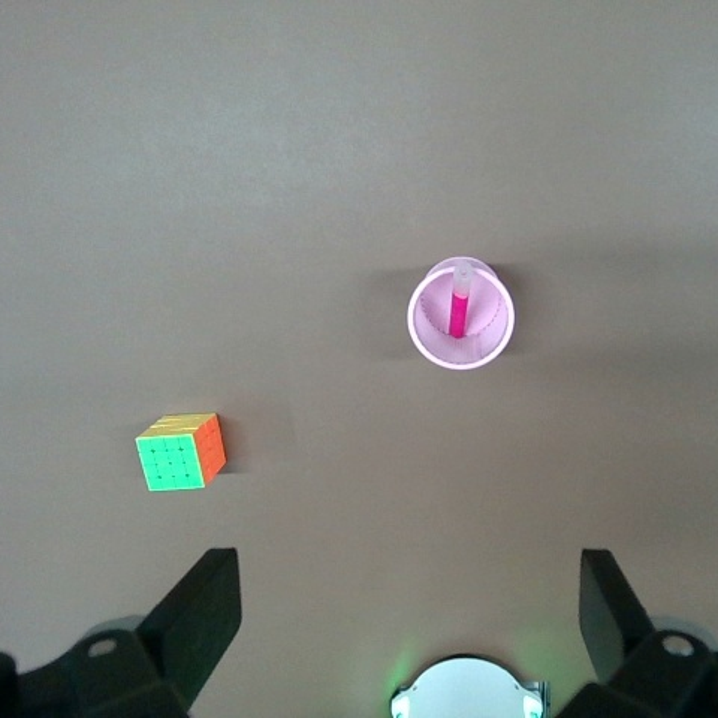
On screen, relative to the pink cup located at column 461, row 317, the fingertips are lower.
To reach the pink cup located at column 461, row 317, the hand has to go right.
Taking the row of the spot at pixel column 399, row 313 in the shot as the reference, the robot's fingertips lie below it.
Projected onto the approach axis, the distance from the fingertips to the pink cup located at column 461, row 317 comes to 15in.
